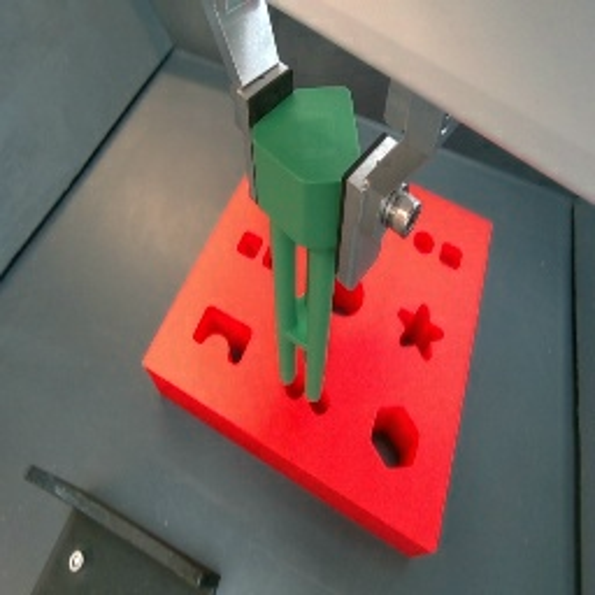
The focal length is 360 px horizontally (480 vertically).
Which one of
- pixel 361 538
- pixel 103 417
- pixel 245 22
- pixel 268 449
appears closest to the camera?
pixel 245 22

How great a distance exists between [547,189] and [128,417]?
1.589 ft

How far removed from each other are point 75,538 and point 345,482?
0.201 meters

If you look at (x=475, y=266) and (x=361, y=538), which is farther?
(x=475, y=266)

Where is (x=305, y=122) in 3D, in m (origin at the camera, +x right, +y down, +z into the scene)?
(0.005, -0.048, 0.131)

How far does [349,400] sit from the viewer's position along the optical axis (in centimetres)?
26.5

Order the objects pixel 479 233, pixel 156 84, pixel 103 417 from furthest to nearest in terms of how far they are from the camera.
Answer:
pixel 156 84 → pixel 479 233 → pixel 103 417

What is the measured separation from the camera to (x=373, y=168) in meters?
0.109

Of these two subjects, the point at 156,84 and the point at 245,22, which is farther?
the point at 156,84

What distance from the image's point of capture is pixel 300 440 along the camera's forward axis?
0.830ft

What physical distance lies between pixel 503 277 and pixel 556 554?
0.191 metres

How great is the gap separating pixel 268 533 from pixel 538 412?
24.8 cm

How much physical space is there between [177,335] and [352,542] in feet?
0.586

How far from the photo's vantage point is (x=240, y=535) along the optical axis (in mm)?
274

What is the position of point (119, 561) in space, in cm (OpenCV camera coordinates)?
(-12.4, 14.3, 25.9)

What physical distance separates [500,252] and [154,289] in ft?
1.185

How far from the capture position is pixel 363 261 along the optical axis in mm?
132

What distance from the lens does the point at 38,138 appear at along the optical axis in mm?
379

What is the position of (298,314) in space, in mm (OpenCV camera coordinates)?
(4, 8, 209)

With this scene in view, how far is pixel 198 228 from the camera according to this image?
1.257 ft

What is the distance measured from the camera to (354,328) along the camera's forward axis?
0.288 metres

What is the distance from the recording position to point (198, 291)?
0.297 meters
